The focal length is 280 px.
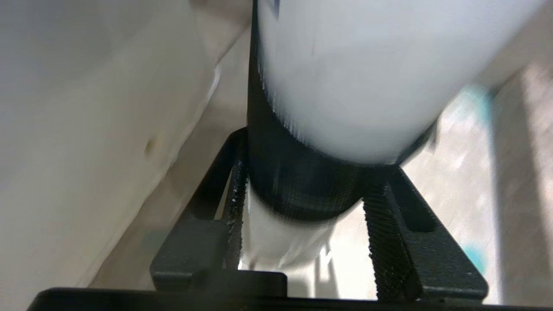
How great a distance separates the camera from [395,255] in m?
0.081

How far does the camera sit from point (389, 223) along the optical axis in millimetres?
88
